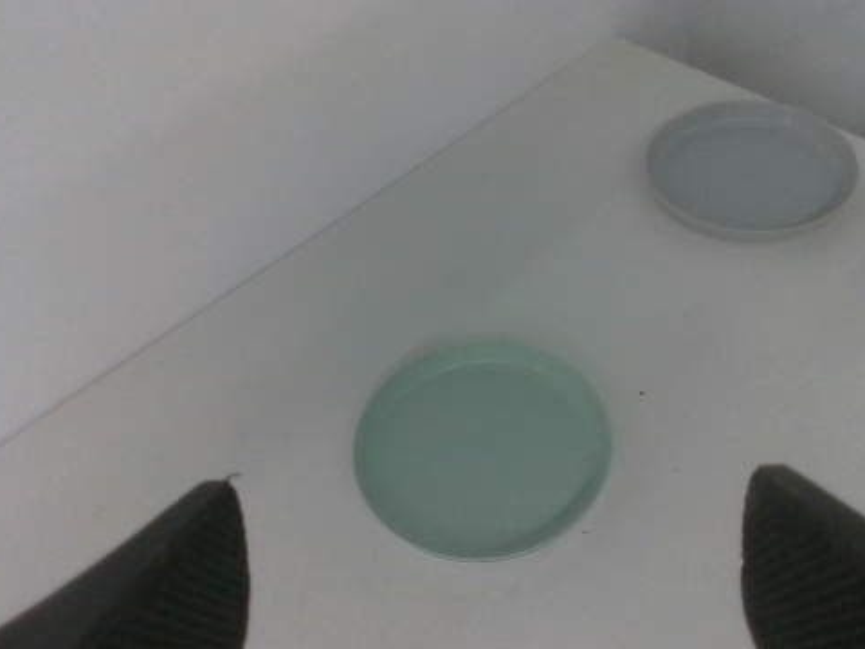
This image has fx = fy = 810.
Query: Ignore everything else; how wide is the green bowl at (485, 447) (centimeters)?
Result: 18.8 cm
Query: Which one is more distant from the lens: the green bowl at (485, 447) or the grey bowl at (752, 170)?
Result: the grey bowl
